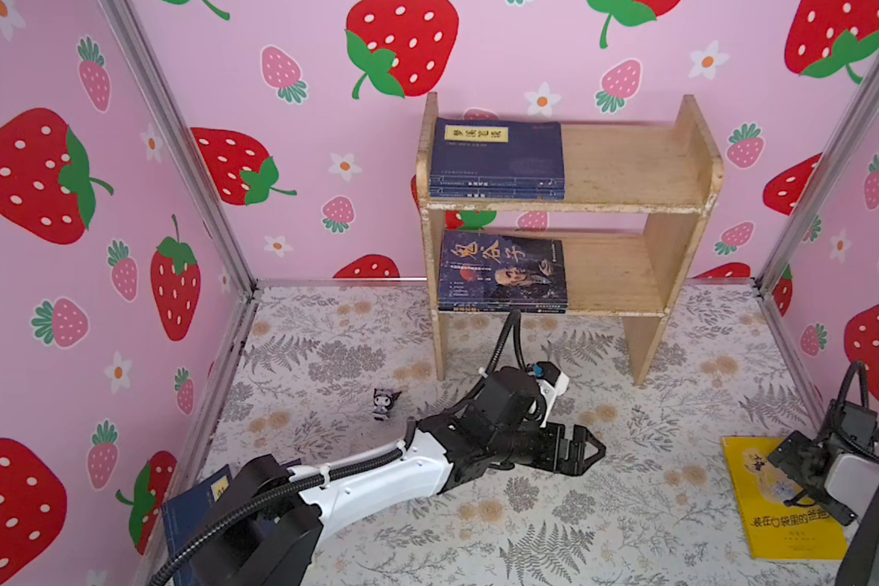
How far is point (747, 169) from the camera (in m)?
1.06
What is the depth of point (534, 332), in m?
1.15
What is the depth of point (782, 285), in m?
1.24
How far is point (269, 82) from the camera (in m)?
0.93
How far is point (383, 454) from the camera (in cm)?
55.5
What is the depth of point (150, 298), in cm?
92.3
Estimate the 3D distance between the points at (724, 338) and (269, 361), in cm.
94.4
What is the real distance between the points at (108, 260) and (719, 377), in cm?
108.3
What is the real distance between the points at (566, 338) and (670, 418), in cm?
26.2
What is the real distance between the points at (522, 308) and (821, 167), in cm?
66.7
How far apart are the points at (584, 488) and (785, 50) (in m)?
0.80
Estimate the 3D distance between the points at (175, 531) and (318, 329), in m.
0.46
